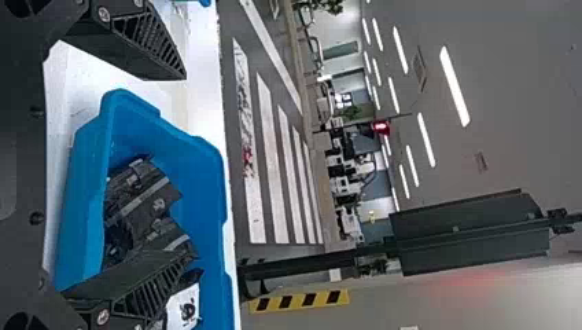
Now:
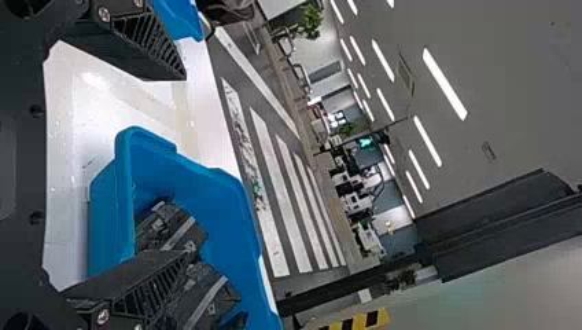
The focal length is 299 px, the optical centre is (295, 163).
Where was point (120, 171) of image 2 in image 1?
[102, 128]
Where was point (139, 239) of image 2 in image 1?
[112, 190]
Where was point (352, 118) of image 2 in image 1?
[358, 103]
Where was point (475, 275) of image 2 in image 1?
[438, 275]
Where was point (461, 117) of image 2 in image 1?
[463, 123]
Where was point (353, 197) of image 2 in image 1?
[343, 180]
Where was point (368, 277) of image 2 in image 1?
[340, 258]
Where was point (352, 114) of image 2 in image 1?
[359, 98]
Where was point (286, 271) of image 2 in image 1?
[262, 239]
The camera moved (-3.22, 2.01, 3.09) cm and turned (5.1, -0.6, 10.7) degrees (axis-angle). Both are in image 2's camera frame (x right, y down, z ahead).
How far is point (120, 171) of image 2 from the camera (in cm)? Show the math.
Same point in image 1: (102, 128)
Lens distortion: small
With the camera's turn undone = (102, 128) rotated by (-5.1, 0.6, -10.7) degrees = (106, 191)
Parallax in y = 191 - 171 = 20 px
Pixels from centre = 191 - 163 = 28 px
Depth = (focal length · move down - pixels from centre · move ahead) / parallax = (299 · 2.01 - 28 · 3.09) / 20 = (600.99 - 86.52) / 20 = 514.47 / 20 = 25.7 cm
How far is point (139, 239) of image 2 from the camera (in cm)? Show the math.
Same point in image 1: (112, 190)
Lens distortion: small
With the camera's turn undone = (112, 190) rotated by (-5.1, 0.6, -10.7) degrees = (124, 251)
Parallax in x = 124 - 139 = -15 px
Pixels from centre = 124 - 295 = -171 px
Depth = (focal length · move right - pixels from centre · move ahead) / parallax = (299 · (-3.22) - (-171) · 3.09) / (-15) = (-962.78 - (-528.39)) / (-15) = -434.39 / (-15) = 29.0 cm
